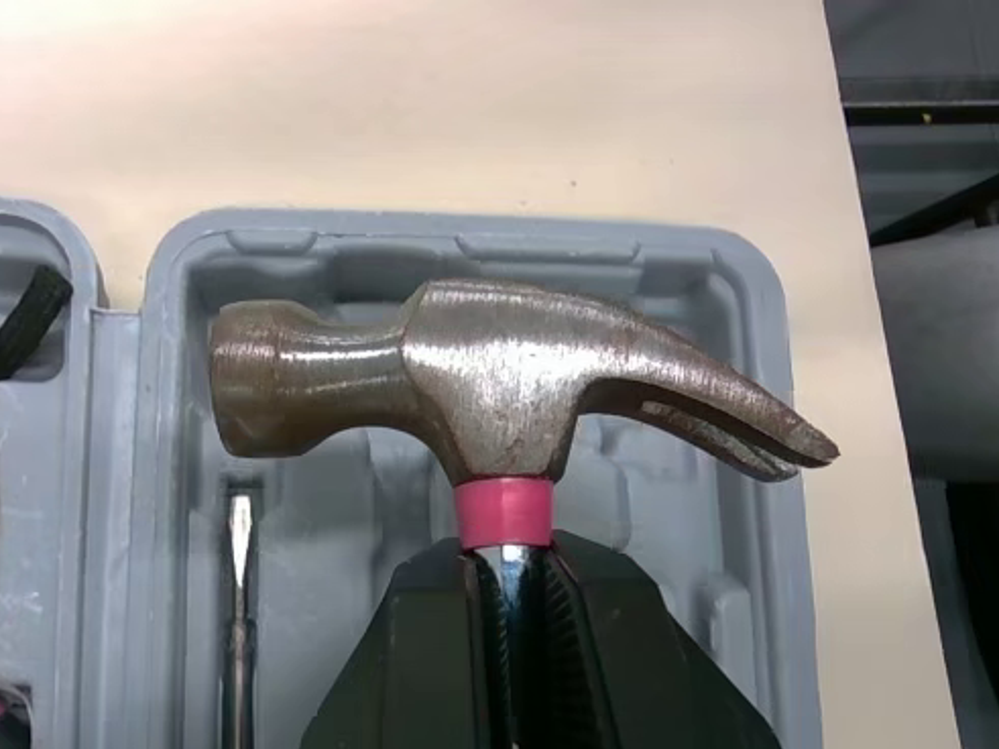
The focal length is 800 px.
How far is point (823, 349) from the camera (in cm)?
17.8
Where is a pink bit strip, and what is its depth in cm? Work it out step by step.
Location: (499, 509)
Edge pixels: (458, 513), (552, 513)
Span in the image = 552 − 458 = 94 px
Real span ≈ 1.1 cm
Distance from the camera = focal length × real span ÷ span in the image = 800 × 1.1 ÷ 94 = 9.4 cm
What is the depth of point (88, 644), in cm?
14.2
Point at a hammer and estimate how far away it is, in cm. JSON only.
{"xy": [485, 367], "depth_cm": 9.5}
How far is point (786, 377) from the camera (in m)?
0.16
